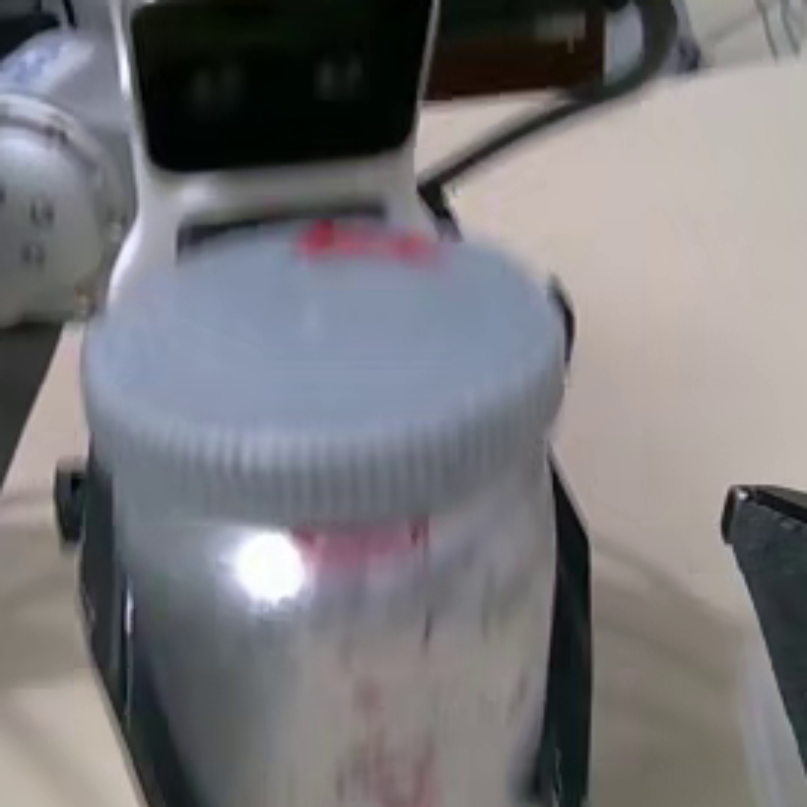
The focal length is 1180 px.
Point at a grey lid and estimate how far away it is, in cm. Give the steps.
Pixel: (397, 373)
Edge pixels: (84, 382), (562, 364)
Size in pixels = √((562 - 84)² + (382 - 364)²) = 478 px
Actual size ≈ 4.6 cm
Depth = focal length × actual size / size in pixels = 1180 × 4.6 / 478 = 11.4 cm
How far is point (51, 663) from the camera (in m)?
0.354
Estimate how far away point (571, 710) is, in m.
0.141
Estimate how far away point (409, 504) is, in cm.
10.5
